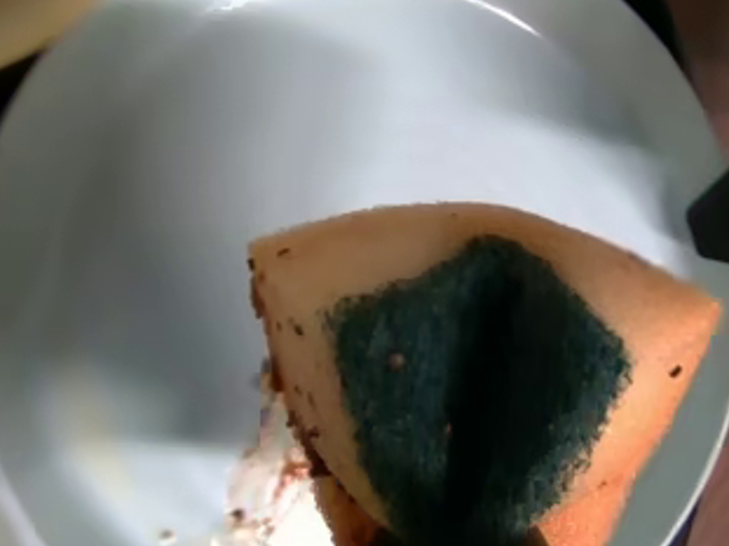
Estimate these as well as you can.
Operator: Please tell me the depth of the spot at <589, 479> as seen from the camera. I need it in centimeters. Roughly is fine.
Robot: Approximately 8 cm
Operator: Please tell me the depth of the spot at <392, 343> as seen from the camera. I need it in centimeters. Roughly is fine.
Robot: Approximately 8 cm
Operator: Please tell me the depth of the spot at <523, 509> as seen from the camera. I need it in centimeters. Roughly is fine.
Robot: Approximately 8 cm
